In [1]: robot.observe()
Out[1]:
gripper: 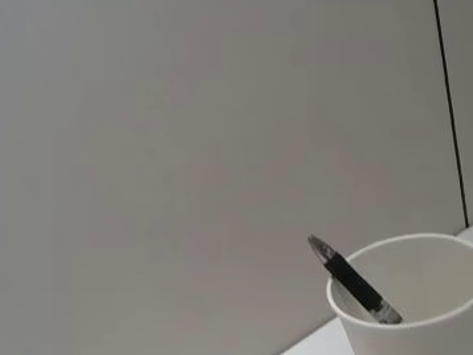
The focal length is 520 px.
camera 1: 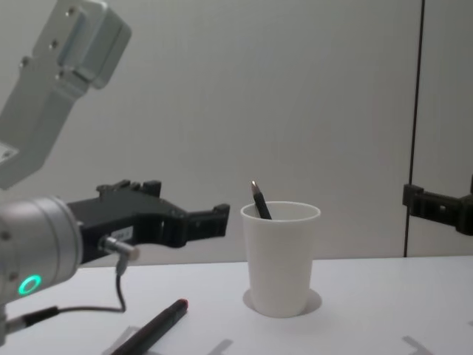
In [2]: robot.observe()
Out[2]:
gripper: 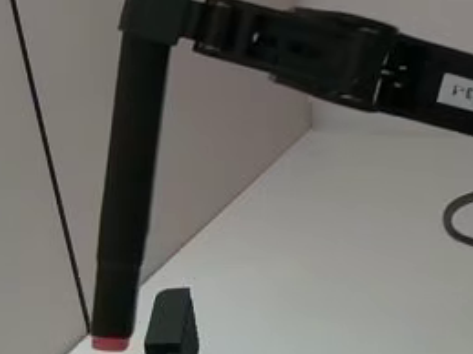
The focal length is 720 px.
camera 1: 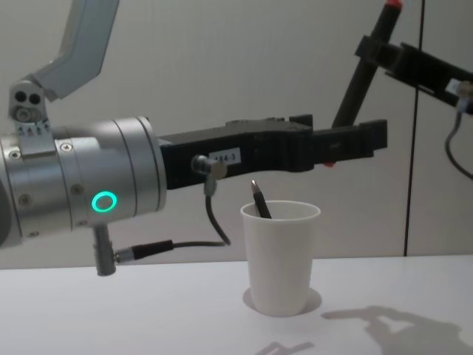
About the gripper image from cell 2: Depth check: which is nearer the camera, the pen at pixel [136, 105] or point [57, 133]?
the pen at pixel [136, 105]

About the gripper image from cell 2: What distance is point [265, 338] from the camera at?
~53.0cm

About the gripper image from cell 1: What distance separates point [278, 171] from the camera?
~40.1cm

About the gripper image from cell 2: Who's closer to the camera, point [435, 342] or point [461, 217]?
point [435, 342]

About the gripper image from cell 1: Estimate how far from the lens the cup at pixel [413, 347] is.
~23.3cm

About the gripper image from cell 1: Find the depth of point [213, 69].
~36.5cm

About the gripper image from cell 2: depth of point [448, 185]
~70.5cm

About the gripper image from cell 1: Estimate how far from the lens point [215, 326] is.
~39.5cm

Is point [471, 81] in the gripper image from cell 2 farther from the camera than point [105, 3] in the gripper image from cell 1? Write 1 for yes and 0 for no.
0

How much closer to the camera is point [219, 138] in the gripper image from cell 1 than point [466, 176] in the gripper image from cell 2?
34.2cm

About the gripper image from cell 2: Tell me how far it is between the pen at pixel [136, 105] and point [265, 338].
~34.4cm

